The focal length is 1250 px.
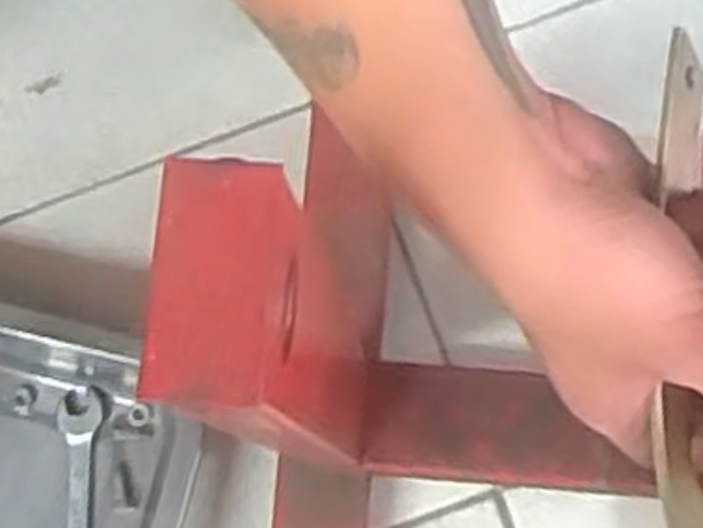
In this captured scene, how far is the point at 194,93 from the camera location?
1.998 ft

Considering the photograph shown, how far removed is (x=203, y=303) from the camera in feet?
0.641

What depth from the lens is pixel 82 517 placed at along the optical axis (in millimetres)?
578

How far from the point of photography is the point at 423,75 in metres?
0.306

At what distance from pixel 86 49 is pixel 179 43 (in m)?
0.048

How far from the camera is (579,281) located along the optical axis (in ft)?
1.129

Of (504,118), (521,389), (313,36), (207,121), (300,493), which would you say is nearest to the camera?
(313,36)

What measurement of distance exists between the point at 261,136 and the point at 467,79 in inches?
11.80

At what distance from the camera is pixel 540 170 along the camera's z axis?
342 millimetres

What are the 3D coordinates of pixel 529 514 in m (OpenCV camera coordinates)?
(0.080, 0.113, 0.571)

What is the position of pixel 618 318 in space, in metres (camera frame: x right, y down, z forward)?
(0.073, 0.015, 0.347)

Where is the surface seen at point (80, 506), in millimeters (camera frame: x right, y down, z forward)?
(-126, 113, 578)

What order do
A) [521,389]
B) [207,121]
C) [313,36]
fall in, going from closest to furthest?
[313,36]
[521,389]
[207,121]

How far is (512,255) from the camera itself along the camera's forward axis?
34.0 centimetres

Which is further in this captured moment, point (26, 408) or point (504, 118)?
point (26, 408)

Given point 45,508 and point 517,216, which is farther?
point 45,508

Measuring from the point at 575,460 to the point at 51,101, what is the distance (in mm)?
320

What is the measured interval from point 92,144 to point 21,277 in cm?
7.4

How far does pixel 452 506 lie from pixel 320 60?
320mm

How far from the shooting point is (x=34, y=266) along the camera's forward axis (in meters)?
0.604

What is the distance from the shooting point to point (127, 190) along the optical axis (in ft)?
1.986

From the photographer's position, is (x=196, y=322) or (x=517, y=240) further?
(x=517, y=240)

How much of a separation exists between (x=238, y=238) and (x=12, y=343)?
0.432 m
